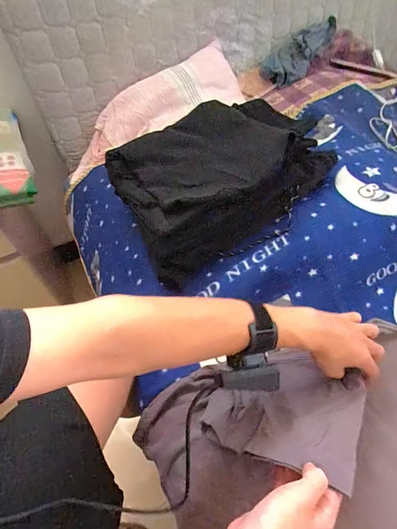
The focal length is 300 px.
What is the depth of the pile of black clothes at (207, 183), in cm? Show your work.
Edge pixels: (131, 215), (316, 120)
Actual span: about 38.3 cm
Span in the image = sqrt((316 - 131)^2 + (215 - 120)^2) = 208 px
Depth = focal length * actual span / span in the image = 300 * 38.3 / 208 = 55.2 cm
